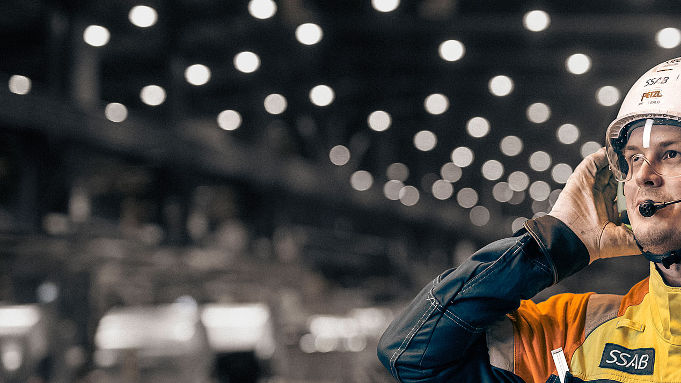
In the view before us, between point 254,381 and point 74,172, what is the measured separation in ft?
13.7

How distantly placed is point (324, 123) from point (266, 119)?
139 centimetres

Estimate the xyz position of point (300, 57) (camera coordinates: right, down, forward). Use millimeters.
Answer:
(-604, -2038, 13381)

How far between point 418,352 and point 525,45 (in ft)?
36.9

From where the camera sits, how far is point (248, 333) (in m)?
15.7

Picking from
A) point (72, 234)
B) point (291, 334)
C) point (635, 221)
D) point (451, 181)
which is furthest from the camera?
point (451, 181)

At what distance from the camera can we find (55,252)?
1152 centimetres

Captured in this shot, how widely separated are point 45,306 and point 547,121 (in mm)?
9691

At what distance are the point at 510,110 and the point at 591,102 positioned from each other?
1.60m

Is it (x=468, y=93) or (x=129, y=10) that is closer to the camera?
(x=129, y=10)

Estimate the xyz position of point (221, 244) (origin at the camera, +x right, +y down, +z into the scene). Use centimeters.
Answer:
(-234, 106, 1741)

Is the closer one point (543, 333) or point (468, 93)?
point (543, 333)

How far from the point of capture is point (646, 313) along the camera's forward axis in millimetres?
1775

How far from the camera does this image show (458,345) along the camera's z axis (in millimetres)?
1828

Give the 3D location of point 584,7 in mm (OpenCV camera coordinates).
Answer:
(3062, -2307, 10859)

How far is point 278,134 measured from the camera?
18.3m

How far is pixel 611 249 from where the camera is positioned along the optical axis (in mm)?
1797

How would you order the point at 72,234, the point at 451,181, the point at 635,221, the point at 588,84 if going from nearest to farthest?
1. the point at 635,221
2. the point at 72,234
3. the point at 588,84
4. the point at 451,181

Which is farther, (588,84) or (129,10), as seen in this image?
(588,84)

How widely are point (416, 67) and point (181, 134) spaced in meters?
4.06

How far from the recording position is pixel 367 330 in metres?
22.9

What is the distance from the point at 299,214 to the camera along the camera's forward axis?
19.4 m

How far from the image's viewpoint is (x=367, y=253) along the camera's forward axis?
936 inches
